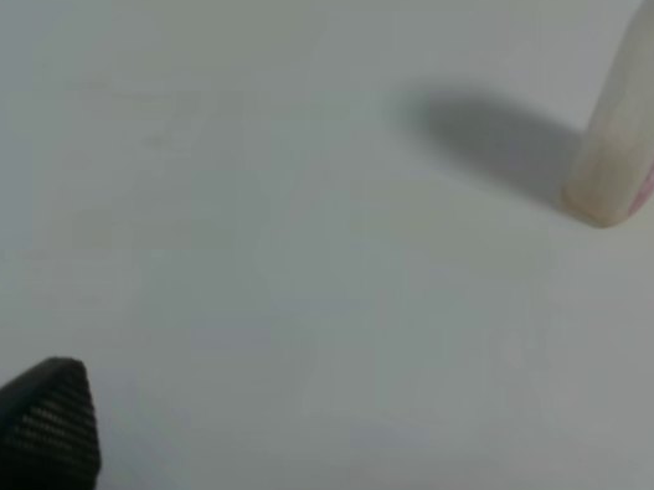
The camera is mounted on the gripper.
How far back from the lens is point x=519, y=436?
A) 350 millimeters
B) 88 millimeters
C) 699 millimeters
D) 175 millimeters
A
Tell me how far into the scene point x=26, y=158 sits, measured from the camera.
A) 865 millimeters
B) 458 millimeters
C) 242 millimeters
B
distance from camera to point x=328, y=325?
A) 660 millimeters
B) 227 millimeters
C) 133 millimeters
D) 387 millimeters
D
